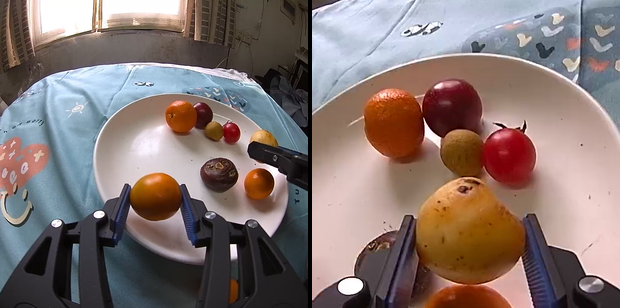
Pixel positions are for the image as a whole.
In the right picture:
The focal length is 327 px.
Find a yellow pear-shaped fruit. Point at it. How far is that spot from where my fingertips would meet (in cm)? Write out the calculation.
Where the fingertips would meet: at (475, 231), depth: about 12.9 cm
Yellow pear-shaped fruit: at (468, 231), depth: about 9.9 cm
Ahead = object depth - fingertip depth = 9.9 - 12.9 = -3.0 cm
Right of the fingertips: about -0.2 cm
Down from the fingertips: about -0.9 cm
Straight-line distance = sqrt(ahead^2 + right^2 + down^2) = sqrt((-3.0)^2 + (-0.2)^2 + (-0.9)^2) = 3.1 cm
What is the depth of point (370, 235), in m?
0.188
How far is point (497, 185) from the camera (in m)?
0.189
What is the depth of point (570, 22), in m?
0.241
